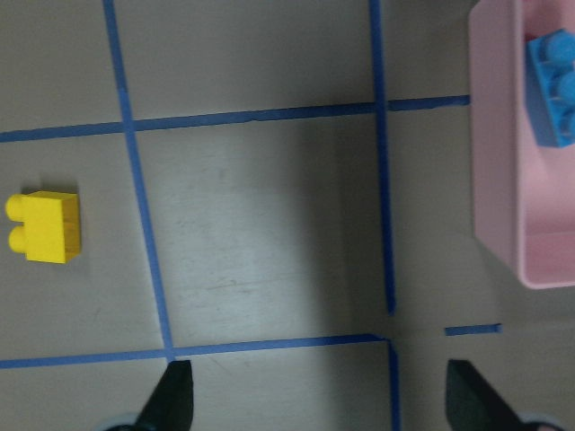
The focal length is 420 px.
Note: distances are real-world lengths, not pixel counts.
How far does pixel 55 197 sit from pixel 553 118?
447 mm

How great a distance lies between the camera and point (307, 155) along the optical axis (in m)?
0.404

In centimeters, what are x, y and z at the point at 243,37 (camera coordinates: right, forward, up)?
(-4.2, 38.1, 16.5)

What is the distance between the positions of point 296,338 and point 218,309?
0.290 ft

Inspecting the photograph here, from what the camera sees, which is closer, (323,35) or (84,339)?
(323,35)

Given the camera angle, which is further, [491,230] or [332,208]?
[332,208]

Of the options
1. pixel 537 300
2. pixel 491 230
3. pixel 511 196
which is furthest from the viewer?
pixel 537 300

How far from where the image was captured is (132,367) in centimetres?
45.5

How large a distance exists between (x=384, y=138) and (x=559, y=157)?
16.9 cm

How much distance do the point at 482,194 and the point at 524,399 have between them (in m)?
0.254

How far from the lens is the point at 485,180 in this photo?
375mm

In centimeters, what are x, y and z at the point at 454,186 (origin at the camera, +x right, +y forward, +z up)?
(16.2, 41.0, 3.0)

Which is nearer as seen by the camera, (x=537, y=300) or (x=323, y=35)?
(x=323, y=35)

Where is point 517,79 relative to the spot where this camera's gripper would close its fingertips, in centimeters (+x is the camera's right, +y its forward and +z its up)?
(14.9, 13.6, 15.6)

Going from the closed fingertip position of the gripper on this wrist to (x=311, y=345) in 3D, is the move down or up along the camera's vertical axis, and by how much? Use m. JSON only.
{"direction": "down", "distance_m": 0.081}

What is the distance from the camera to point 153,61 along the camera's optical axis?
0.385 m

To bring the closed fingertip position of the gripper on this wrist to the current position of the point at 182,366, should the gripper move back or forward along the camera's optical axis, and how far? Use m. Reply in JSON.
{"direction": "back", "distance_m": 0.021}

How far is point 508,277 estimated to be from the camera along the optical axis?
0.432 meters

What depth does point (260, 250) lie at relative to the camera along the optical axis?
426mm

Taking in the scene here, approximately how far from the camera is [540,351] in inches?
17.78

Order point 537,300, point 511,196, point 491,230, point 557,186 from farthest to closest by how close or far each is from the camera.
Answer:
point 537,300 → point 557,186 → point 491,230 → point 511,196

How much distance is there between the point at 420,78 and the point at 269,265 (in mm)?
232

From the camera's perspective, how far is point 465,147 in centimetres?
40.1

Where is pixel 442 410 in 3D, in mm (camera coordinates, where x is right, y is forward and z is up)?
(172, 468, -218)

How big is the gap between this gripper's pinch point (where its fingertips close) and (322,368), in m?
0.316

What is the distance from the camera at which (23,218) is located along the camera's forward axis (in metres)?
0.387

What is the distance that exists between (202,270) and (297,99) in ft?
0.646
